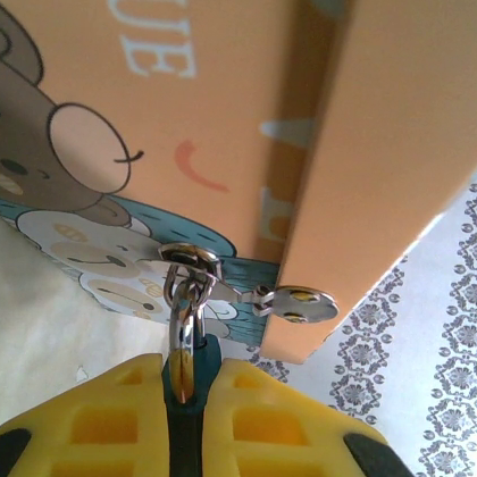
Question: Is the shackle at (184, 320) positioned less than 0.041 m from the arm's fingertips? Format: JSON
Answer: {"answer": true}

